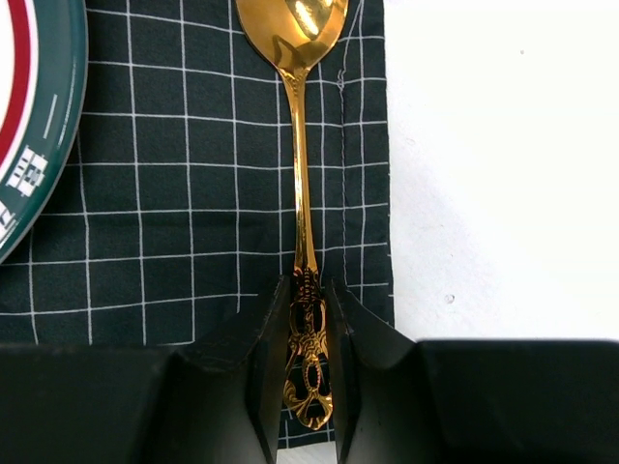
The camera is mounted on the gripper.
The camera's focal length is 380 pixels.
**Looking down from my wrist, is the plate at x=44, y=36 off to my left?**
Yes.

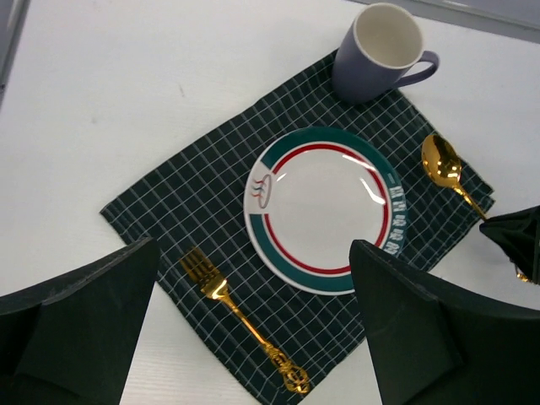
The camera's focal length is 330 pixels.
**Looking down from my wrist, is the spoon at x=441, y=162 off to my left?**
No.

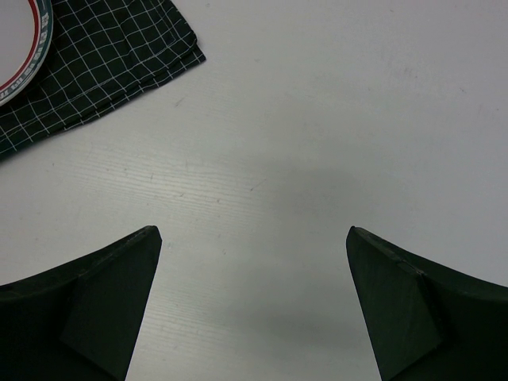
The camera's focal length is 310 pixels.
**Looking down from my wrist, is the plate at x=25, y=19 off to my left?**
Yes.

